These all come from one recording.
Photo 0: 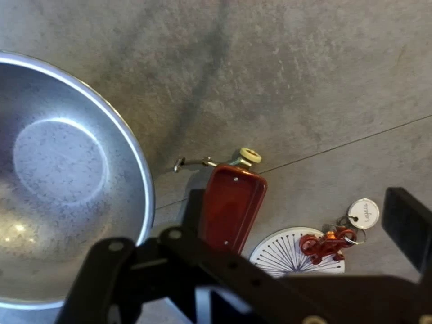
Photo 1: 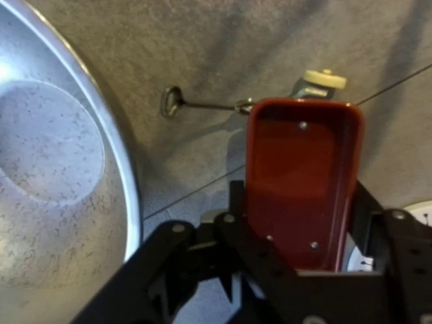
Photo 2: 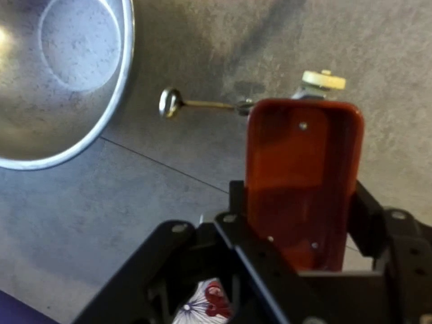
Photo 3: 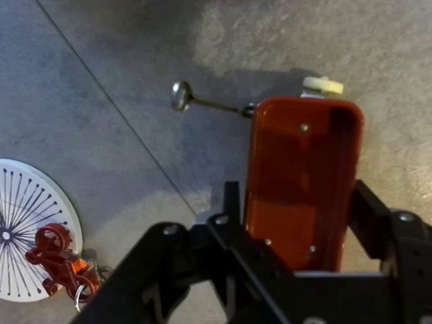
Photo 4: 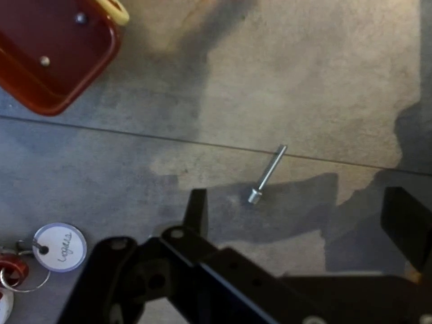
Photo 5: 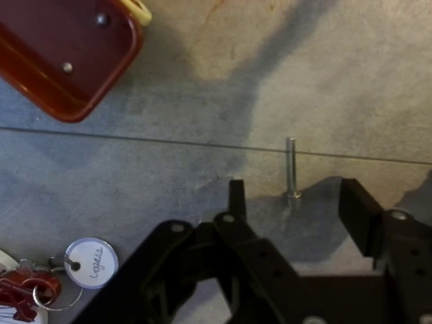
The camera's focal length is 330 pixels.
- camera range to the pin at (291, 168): 17.2 cm
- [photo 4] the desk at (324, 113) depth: 17.5 cm
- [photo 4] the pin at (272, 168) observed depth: 18.6 cm
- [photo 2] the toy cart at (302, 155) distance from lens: 16.2 cm
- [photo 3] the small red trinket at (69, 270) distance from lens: 22.1 cm
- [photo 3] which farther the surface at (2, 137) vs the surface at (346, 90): the surface at (2, 137)
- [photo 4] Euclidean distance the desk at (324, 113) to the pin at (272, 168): 4.1 cm
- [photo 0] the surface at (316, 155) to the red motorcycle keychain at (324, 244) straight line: 9.4 cm
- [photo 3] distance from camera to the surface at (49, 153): 22.5 cm
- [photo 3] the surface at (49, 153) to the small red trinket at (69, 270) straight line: 7.8 cm
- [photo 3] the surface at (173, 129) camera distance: 20.5 cm
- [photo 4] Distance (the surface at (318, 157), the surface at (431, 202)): 7.8 cm
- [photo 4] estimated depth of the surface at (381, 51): 16.2 cm
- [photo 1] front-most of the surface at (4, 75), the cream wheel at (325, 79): the cream wheel at (325, 79)
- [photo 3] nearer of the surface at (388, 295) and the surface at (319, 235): the surface at (388, 295)
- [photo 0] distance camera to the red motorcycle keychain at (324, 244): 33.1 cm
